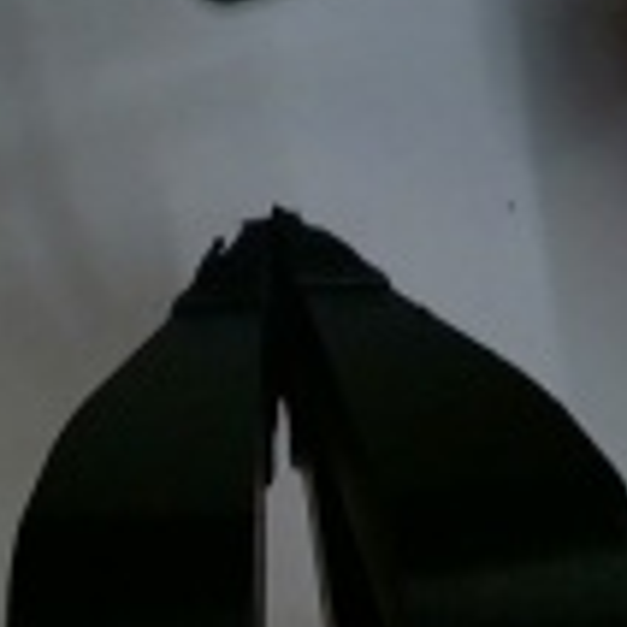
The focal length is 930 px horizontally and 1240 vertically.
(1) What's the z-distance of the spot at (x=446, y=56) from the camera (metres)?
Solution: 0.21 metres
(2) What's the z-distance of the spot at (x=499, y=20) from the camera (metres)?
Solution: 0.21 metres
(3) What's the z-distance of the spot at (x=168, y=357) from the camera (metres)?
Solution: 0.10 metres
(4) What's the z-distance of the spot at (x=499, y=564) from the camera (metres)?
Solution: 0.08 metres
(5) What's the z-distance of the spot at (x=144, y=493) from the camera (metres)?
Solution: 0.08 metres
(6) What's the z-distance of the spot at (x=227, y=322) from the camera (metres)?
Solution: 0.11 metres
